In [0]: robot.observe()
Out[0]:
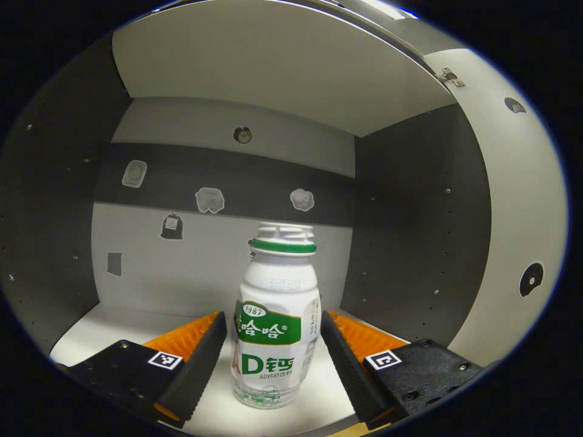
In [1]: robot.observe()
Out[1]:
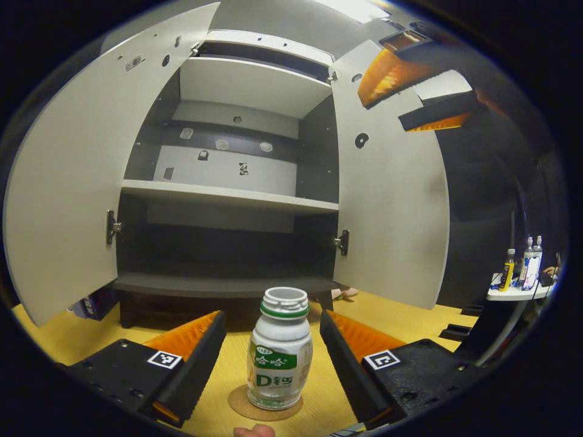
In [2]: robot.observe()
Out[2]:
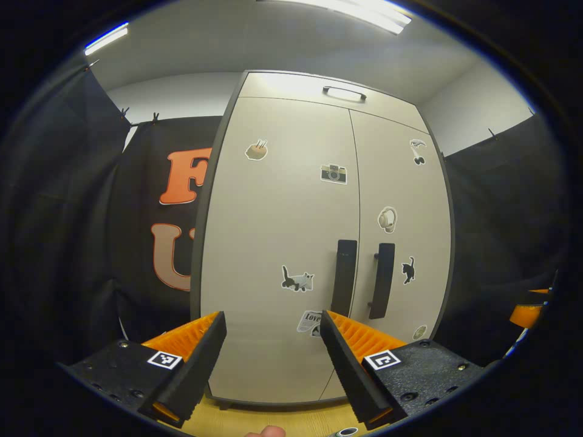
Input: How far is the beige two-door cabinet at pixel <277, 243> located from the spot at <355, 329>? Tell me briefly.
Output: Approximately 19.6 centimetres.
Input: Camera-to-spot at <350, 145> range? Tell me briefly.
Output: About 34.2 centimetres.
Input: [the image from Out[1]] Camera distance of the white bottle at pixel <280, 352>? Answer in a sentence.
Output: I'd say 11.8 centimetres.
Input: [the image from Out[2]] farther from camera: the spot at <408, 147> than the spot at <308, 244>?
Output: yep
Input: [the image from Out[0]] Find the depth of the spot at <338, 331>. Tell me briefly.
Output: About 11.0 centimetres from the camera.
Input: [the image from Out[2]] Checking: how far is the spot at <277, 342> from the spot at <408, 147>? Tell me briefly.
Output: 52.2 centimetres or so.
